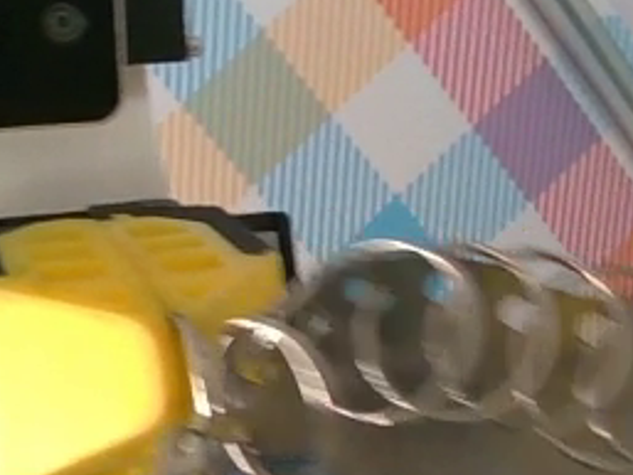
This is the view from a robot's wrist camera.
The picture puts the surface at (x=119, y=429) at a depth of 12.9 cm.
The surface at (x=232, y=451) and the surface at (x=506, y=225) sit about 74.8 cm from each other.
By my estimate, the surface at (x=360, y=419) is 12.8 cm from the camera.
